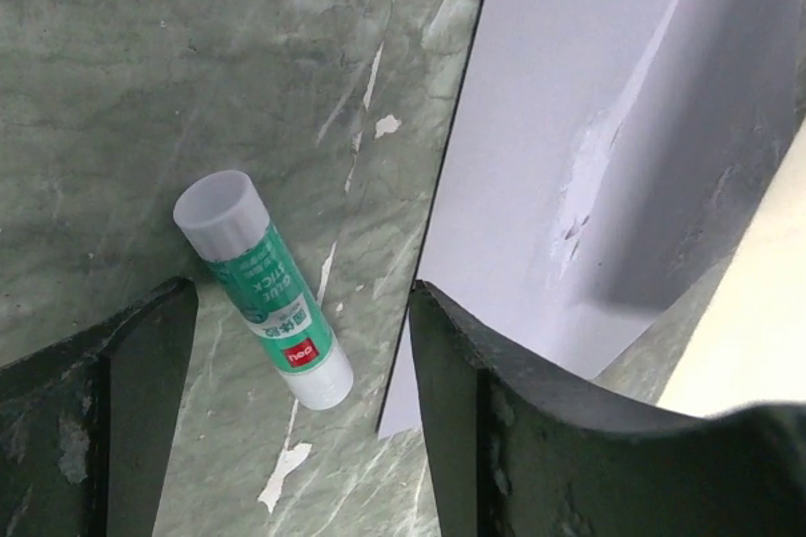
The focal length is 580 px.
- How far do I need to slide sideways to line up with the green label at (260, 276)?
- Left: 9 mm
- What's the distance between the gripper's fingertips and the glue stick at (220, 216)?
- 30 mm
